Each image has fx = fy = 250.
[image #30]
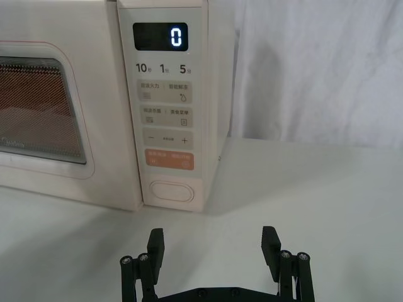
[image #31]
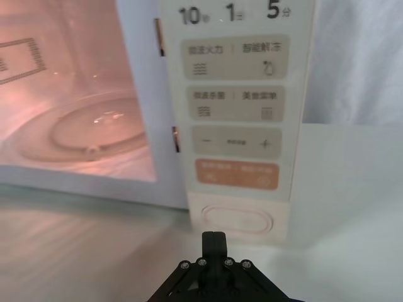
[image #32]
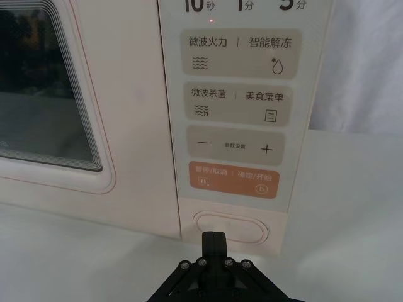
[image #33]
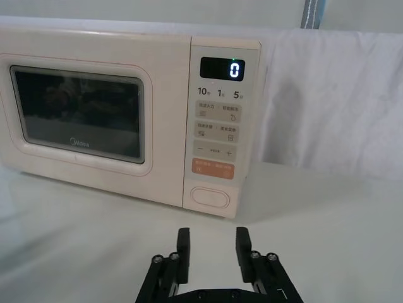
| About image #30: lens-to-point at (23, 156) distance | 34.3 cm. |
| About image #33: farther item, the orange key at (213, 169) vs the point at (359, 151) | The point at (359, 151). |
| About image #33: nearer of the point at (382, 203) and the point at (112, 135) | The point at (112, 135). |
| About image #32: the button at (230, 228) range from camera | 19.1 cm. |
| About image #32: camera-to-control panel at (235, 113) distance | 14.0 cm. |
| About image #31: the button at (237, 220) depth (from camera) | 20.5 cm. |
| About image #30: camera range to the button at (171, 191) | 31.4 cm. |
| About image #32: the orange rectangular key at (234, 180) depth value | 16.5 cm. |
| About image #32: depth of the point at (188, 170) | 17.1 cm. |
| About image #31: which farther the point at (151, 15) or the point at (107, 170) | The point at (107, 170). |
